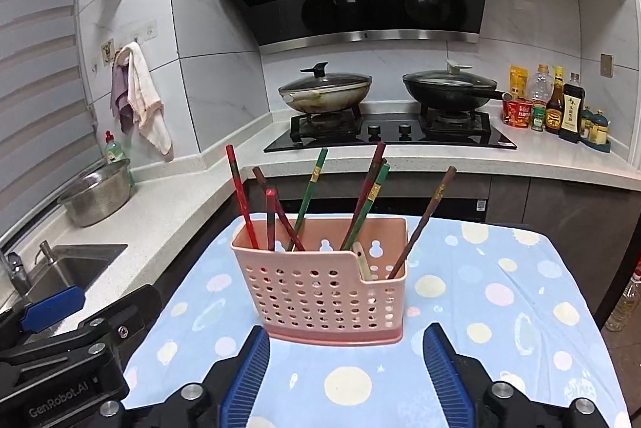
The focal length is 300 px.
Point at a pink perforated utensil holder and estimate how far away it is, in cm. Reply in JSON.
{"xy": [313, 297], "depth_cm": 32.6}
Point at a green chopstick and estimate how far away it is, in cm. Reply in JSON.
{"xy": [324, 151], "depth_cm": 30.9}
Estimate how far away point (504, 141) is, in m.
0.773
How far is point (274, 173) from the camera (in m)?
0.791
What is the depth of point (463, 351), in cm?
34.1
